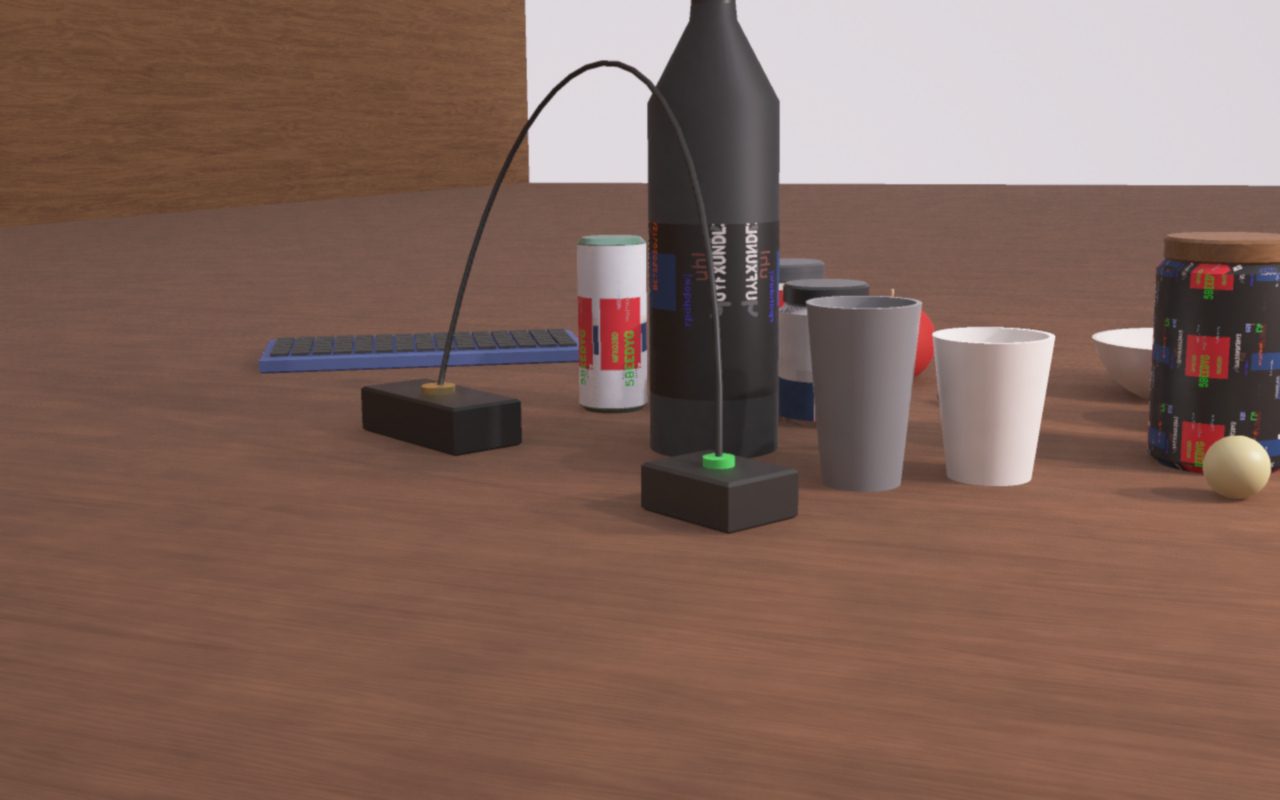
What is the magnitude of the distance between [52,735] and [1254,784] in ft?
1.386

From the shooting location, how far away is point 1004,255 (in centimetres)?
250.9

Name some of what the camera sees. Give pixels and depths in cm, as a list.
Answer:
- can (612,323): 114.4 cm
- keyboard (418,350): 139.6 cm

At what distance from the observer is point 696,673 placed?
0.607m

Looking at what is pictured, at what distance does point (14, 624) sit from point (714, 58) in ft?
1.769

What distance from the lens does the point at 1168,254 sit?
945mm

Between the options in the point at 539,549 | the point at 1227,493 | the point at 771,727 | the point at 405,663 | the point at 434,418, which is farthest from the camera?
the point at 434,418

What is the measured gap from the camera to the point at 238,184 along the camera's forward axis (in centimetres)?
436.6

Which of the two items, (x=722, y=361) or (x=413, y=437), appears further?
(x=413, y=437)

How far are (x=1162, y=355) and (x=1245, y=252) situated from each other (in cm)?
8.2

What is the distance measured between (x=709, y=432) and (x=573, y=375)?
1.207 feet

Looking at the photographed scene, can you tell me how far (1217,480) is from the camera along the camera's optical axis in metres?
0.868

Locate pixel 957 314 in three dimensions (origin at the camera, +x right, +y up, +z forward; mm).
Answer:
(367, 99, 1741)

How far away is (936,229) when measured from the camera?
3.144 m

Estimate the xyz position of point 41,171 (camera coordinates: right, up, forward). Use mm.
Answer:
(-1451, 554, 3651)

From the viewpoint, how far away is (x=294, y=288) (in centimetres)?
210.4

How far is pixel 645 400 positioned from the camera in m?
1.173

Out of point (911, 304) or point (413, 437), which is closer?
point (911, 304)
